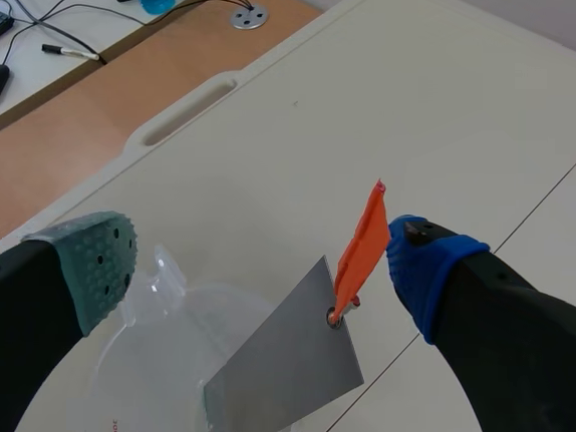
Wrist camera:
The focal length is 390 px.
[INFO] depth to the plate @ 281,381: 15.0 cm
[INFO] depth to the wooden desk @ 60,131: 67.6 cm
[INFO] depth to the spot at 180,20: 78.6 cm
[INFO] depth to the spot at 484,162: 28.7 cm
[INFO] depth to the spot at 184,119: 36.3 cm
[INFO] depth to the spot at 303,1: 76.0 cm
